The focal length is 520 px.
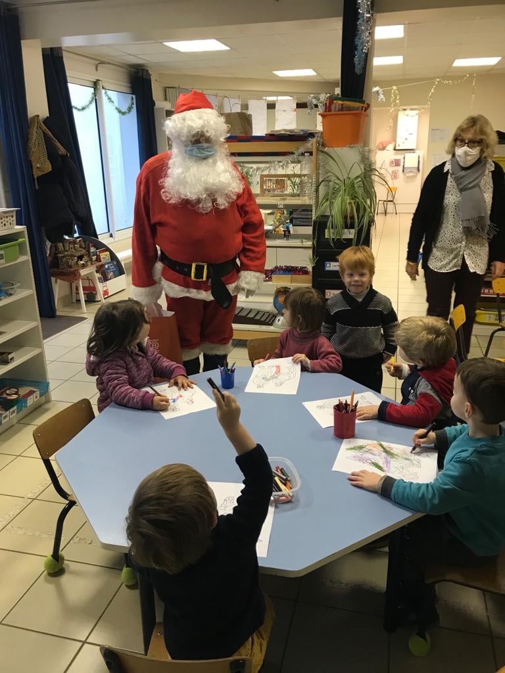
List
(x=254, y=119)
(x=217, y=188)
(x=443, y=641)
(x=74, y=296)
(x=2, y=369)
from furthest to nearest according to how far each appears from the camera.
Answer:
(x=254, y=119) > (x=74, y=296) > (x=2, y=369) > (x=217, y=188) > (x=443, y=641)

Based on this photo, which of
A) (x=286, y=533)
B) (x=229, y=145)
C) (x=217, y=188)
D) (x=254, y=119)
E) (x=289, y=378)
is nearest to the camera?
(x=286, y=533)

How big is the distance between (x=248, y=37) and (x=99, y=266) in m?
2.96

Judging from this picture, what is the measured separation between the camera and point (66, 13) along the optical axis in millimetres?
4508

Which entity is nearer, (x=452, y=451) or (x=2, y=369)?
(x=452, y=451)

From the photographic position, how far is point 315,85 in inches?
362

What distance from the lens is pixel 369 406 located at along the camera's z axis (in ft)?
5.92

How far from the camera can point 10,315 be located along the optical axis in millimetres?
3396

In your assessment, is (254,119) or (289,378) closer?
(289,378)

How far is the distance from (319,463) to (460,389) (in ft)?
1.49

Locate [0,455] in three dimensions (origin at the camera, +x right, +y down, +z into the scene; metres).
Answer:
(-1.39, 0.65, 2.88)

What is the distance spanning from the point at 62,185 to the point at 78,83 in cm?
177

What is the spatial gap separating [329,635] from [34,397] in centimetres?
239

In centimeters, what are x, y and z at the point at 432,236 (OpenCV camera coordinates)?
(109, -61, 316)

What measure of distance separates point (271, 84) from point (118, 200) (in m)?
3.46

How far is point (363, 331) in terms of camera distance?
2.46m

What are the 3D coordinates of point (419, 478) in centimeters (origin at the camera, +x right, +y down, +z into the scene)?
(47, 40, 147)

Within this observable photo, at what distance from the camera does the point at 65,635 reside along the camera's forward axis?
1782 mm

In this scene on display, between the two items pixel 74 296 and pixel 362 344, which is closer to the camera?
pixel 362 344

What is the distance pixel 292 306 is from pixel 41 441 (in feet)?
3.72

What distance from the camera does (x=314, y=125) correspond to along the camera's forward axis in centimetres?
992

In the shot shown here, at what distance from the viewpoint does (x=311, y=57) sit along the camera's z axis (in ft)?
22.5

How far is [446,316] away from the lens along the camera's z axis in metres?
3.27
